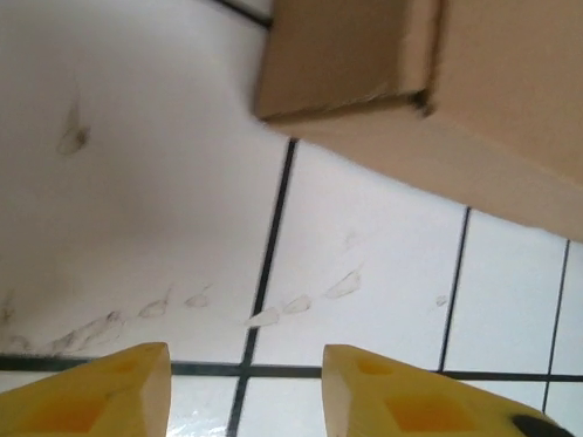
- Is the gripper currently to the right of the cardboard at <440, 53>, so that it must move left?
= No
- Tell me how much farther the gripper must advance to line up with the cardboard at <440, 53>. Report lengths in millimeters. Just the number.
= 24
